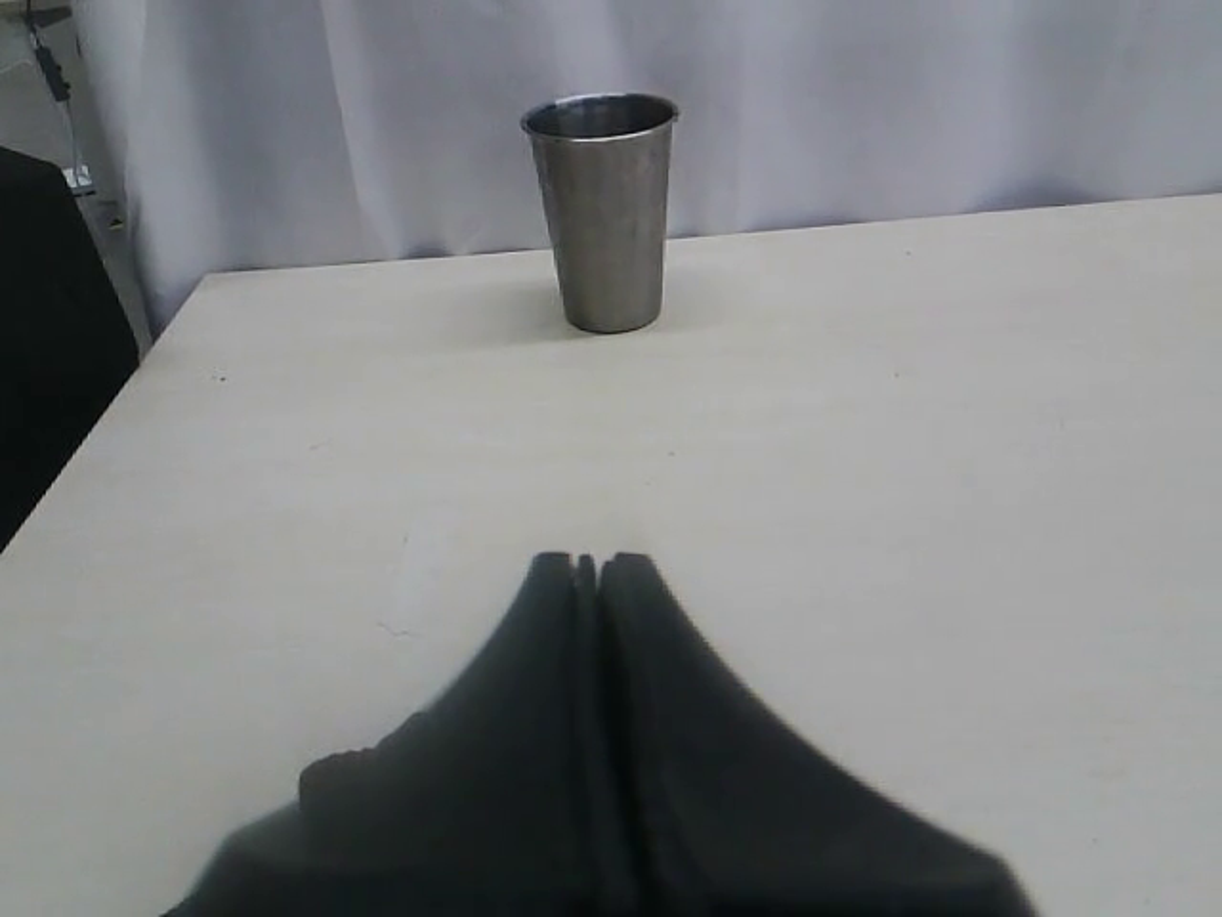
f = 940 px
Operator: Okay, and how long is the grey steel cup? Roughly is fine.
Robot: Roughly 5 inches
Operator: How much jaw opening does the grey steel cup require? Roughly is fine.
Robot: Roughly 3 inches
